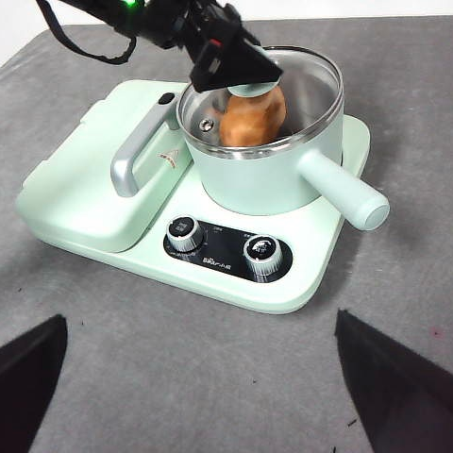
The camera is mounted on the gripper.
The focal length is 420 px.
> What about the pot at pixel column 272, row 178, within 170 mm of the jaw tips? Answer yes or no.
No.
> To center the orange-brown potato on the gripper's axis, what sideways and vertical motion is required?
50 mm to the right; 18 mm up.
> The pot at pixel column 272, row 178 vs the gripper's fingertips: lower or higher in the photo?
Higher.
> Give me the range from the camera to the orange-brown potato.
408 mm.
